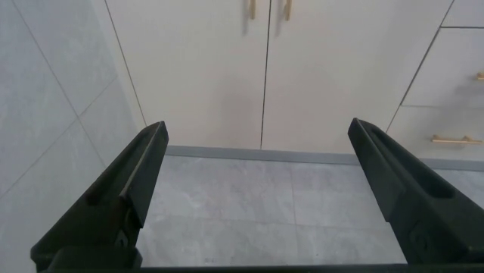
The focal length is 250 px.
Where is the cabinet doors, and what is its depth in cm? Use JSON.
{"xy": [189, 68], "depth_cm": 68.9}
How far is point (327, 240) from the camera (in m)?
0.757
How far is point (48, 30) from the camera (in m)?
0.477
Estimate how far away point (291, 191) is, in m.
0.901
